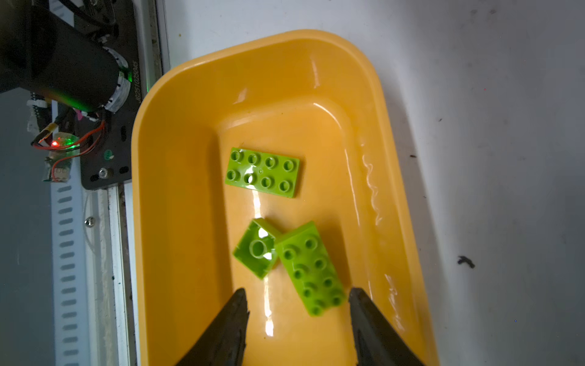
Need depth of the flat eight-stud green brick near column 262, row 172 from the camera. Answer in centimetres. ~17.7 cm
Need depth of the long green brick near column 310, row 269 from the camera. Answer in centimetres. ~14.9 cm
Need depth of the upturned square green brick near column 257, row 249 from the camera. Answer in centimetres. ~16.8 cm
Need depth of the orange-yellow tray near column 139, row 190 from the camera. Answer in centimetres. ~13.2 cm
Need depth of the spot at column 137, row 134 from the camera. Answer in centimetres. ~13.6 cm
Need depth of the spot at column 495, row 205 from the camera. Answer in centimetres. ~15.7 cm
